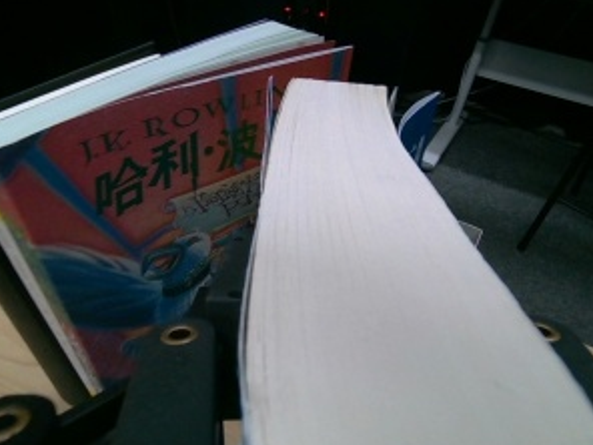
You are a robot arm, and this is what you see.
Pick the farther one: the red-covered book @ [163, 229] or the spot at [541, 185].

spot at [541, 185]

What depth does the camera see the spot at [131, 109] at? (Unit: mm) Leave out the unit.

165

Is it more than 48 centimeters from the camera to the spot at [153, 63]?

no

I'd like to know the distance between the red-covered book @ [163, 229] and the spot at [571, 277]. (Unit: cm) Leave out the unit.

144.3

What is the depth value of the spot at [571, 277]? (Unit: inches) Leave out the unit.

52.0

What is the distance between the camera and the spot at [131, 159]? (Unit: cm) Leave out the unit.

17.6

